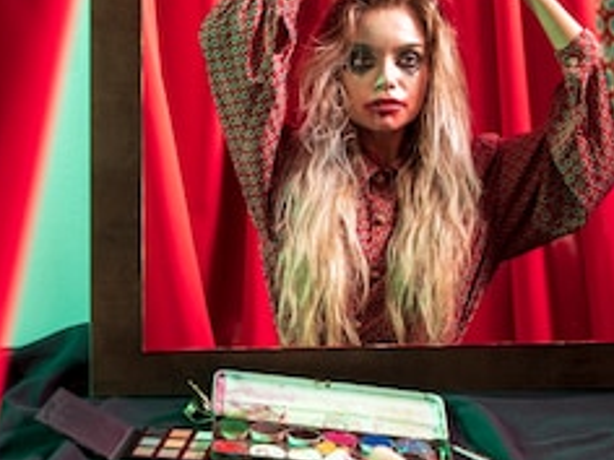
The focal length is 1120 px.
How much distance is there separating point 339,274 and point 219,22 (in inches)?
15.5

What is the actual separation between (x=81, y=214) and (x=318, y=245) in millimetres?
353

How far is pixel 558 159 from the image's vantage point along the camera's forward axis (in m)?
1.62

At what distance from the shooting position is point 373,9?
1.55 meters

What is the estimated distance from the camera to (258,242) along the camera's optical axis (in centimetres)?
159

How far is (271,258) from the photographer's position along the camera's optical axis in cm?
160

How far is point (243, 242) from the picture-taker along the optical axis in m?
1.59

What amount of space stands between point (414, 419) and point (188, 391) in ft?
1.12

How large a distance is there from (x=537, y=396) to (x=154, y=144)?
2.17 feet

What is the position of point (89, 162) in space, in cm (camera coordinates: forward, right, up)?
(156, -31, 10)

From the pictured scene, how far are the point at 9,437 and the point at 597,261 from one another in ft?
2.86

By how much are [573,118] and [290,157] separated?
0.39 m

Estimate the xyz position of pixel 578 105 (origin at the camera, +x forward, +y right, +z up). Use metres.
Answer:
(1.58, 0.37, 0.17)

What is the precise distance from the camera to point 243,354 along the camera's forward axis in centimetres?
161

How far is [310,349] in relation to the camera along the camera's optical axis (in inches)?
63.8

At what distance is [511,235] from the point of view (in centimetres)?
165

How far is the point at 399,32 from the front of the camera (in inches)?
61.2

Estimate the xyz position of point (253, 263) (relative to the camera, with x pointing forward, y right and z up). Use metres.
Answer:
(1.60, -0.08, -0.05)
